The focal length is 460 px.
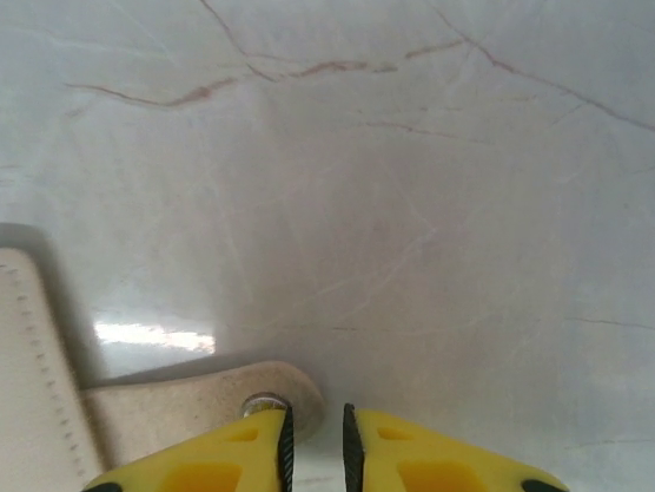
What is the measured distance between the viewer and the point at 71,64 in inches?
3.14

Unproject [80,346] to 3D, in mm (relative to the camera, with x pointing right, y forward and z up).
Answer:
(-51, 93, -21)

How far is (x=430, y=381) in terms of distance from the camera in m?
0.093

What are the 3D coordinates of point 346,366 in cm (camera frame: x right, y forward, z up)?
(0.4, 9.3, -2.4)

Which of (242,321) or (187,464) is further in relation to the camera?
(242,321)

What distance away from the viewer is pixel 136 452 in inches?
3.77

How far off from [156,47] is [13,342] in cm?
6.2

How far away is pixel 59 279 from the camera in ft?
0.294

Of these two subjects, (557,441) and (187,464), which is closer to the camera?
(187,464)

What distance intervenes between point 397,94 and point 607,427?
0.259 ft

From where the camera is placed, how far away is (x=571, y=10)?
7.6 centimetres

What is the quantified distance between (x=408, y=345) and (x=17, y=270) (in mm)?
78

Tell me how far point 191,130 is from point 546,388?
8.5cm

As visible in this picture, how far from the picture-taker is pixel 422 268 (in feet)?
0.287

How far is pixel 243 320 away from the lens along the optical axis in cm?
9.1

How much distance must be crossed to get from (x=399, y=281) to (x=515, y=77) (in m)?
0.040

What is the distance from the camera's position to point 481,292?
8.8 cm

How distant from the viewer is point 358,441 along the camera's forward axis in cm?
7.5

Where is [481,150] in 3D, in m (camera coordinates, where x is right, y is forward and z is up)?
(0.027, 0.082, 0.017)

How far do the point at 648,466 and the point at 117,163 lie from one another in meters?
0.123
